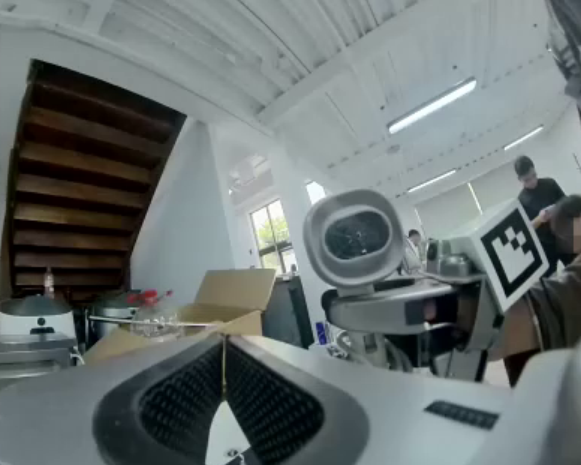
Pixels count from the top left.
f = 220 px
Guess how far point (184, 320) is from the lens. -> 1.31 meters
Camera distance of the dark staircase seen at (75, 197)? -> 1.29 meters
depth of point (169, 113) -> 1.63 meters
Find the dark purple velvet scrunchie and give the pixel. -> I can't answer that: there isn't a dark purple velvet scrunchie in the photo.
